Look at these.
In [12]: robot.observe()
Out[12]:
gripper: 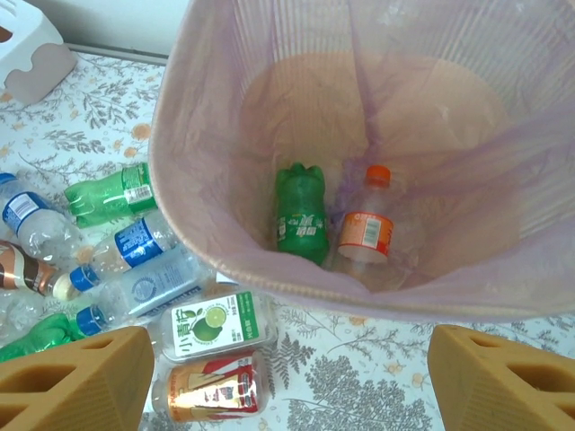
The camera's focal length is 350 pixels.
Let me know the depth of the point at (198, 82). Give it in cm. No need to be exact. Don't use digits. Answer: twenty-one centimetres
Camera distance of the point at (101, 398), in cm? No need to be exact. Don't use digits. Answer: seven centimetres
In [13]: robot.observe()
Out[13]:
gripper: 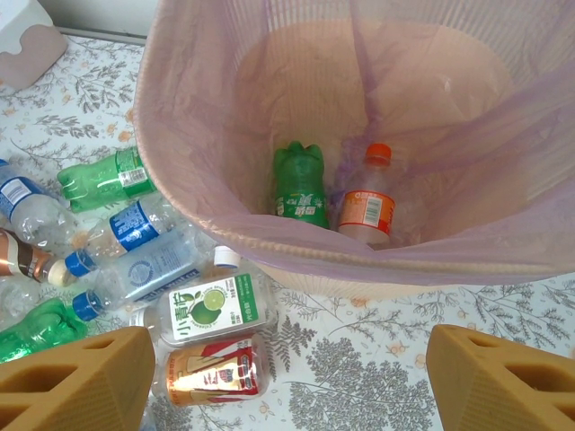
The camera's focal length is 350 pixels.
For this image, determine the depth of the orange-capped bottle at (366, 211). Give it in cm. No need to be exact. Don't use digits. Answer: thirty-eight centimetres
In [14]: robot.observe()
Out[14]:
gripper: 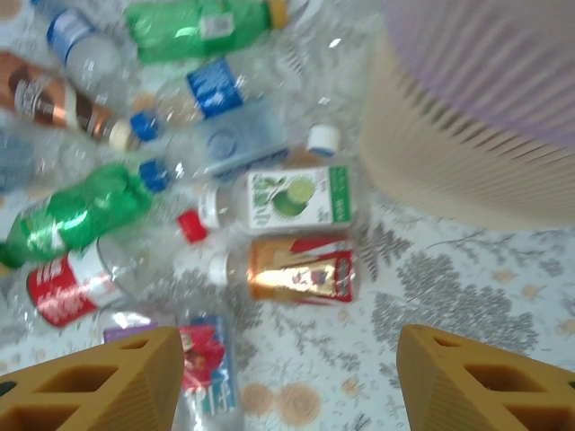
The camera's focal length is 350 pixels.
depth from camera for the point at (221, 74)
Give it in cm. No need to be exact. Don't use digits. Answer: thirty-three centimetres
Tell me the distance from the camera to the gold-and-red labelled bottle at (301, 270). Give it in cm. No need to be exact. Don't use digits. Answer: thirty centimetres
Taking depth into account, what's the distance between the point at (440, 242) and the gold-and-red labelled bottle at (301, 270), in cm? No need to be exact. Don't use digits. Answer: fifteen centimetres
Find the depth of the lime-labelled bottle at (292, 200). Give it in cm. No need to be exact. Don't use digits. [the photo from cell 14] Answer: thirty-two centimetres
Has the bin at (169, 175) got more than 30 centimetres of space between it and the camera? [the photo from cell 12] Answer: no
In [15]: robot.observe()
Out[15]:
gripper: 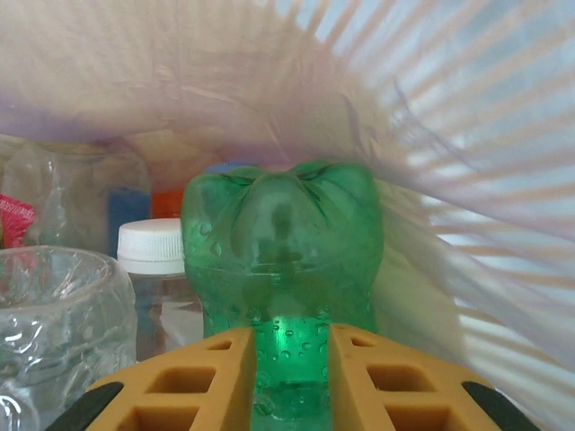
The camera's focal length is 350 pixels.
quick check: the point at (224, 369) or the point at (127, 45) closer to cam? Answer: the point at (224, 369)
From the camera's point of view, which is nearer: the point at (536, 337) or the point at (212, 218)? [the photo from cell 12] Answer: the point at (212, 218)
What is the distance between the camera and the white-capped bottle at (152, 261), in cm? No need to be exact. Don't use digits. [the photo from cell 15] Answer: thirteen centimetres
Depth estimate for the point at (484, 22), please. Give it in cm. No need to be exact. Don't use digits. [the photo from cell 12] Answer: twenty-five centimetres
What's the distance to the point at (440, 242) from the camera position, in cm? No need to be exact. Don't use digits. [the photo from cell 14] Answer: thirty-five centimetres
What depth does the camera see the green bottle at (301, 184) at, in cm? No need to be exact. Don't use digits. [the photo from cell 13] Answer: forty centimetres
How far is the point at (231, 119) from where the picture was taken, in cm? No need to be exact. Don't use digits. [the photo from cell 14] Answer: thirty-three centimetres
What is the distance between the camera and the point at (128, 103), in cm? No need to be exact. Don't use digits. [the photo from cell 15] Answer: fourteen centimetres
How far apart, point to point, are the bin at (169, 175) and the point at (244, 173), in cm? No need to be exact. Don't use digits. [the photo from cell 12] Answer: sixteen centimetres
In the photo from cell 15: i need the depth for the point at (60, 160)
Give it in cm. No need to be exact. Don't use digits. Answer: fourteen centimetres
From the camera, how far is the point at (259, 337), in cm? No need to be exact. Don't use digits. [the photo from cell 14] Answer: thirty-five centimetres
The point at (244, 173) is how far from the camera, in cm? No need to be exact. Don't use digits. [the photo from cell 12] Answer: thirty-three centimetres
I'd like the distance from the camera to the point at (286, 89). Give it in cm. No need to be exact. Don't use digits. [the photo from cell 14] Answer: thirty-five centimetres
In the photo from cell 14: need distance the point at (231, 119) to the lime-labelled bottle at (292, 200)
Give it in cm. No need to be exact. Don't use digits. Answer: nine centimetres
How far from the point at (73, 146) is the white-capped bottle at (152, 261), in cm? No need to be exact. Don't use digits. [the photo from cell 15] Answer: seven centimetres
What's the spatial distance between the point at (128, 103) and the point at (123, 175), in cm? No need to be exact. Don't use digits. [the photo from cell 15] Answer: four centimetres
